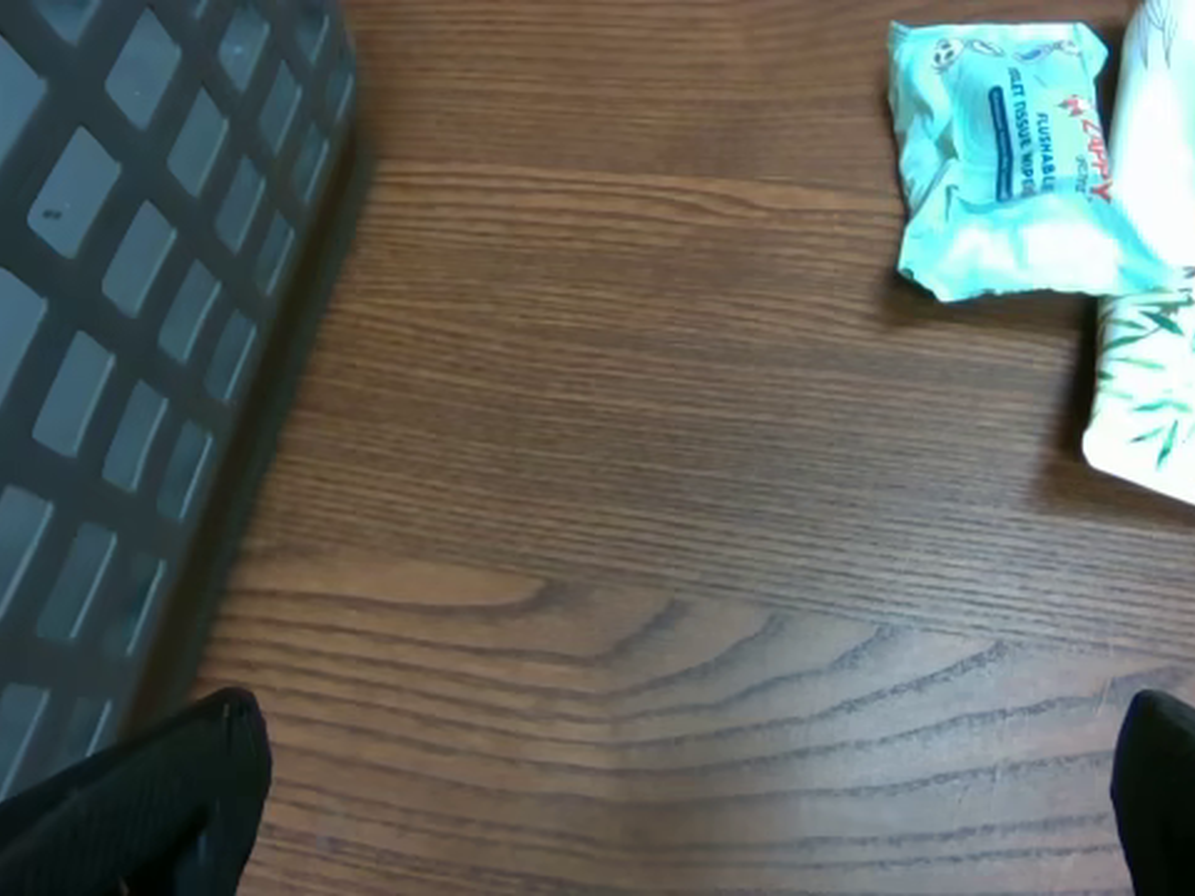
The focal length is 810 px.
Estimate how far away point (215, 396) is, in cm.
22.4
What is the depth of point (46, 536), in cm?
17.0
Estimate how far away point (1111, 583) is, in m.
0.23
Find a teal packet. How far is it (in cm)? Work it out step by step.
Location: (1014, 222)
Opposite edges: (900, 165), (1106, 155)
Span in pixels = √((1106 - 900)² + (165 - 155)²) = 206 px
Actual span ≈ 6.7 cm
Distance = focal length × actual span / span in pixels = 810 × 6.7 / 206 = 26.3 cm
